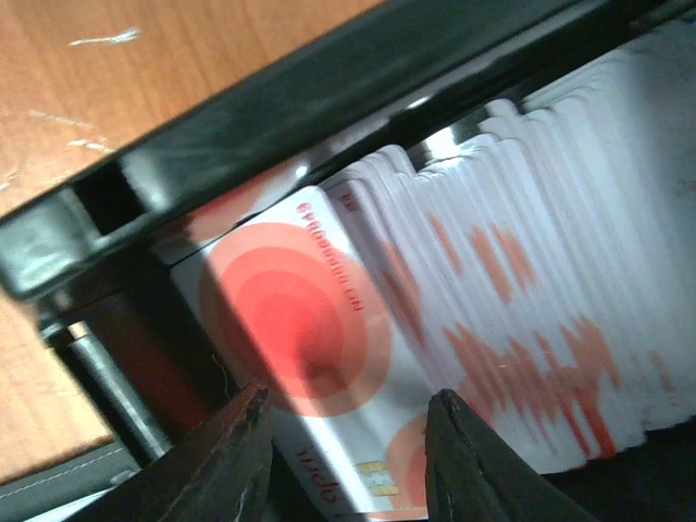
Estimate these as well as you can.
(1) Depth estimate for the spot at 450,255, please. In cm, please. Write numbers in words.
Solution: ten centimetres
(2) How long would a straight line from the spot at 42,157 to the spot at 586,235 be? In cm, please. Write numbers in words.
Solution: fifteen centimetres
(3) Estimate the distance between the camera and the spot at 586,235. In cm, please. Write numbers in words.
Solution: ten centimetres
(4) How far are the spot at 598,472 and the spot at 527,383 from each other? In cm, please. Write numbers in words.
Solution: three centimetres
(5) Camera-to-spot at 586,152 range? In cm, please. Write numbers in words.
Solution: ten centimetres
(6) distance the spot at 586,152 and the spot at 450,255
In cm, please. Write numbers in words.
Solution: four centimetres
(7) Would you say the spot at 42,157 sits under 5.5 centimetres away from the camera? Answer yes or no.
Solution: no
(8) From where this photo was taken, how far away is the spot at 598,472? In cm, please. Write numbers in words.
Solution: eleven centimetres
